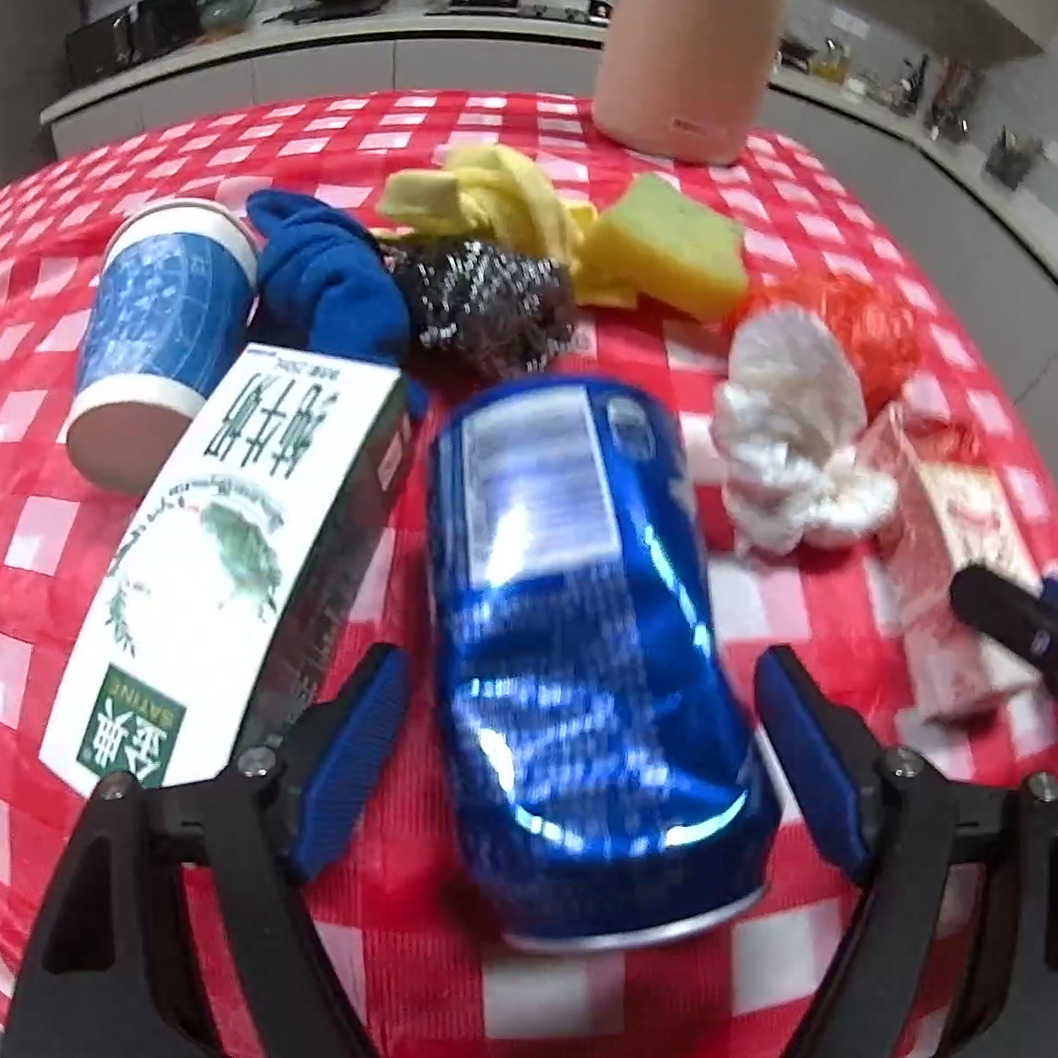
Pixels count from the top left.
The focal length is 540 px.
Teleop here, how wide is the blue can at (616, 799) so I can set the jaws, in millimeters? 49 millimeters.
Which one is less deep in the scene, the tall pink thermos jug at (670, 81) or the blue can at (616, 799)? The blue can.
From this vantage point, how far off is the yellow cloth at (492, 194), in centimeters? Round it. 18 centimeters.
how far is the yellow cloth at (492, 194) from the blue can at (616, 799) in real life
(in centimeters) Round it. 20 centimeters.
